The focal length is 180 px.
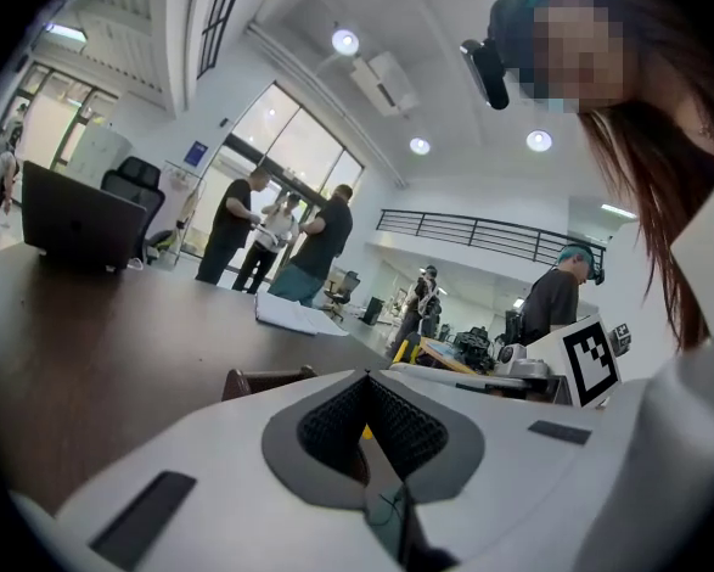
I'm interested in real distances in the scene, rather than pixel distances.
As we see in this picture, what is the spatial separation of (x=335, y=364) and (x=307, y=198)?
4.64 metres

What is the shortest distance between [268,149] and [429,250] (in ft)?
14.64

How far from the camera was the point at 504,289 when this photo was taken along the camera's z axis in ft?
12.27

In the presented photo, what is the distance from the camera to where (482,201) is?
12.515ft

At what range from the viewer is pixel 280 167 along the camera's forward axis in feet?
11.77

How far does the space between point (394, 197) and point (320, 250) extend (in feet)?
17.14

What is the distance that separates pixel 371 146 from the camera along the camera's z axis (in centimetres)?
435.0

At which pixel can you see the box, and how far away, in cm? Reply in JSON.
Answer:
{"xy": [262, 381], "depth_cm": 17.7}

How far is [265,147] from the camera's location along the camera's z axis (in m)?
3.21

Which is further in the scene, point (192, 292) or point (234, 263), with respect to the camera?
point (234, 263)

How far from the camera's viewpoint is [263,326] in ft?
1.68

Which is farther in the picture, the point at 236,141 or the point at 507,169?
the point at 507,169

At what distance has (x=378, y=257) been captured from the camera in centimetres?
635.5

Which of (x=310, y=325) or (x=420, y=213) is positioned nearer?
(x=310, y=325)

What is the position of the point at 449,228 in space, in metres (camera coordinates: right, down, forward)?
(2.334, -1.464, 4.220)

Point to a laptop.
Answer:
[78,222]

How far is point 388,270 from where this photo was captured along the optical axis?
691.7 cm

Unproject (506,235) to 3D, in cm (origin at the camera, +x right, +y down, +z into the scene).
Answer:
(329.5, -110.8, 328.2)

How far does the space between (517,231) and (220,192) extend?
6.32 meters
